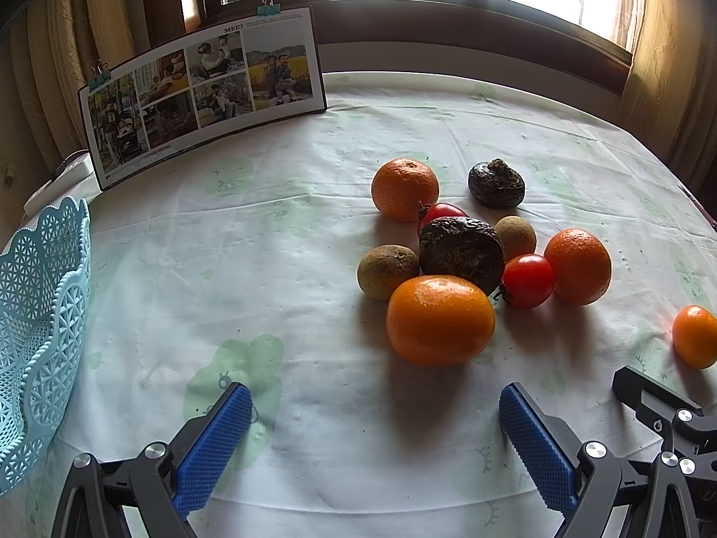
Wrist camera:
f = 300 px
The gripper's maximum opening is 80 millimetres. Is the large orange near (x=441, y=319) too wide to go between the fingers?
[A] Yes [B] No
B
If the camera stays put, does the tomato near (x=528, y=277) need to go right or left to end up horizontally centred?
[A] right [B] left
B
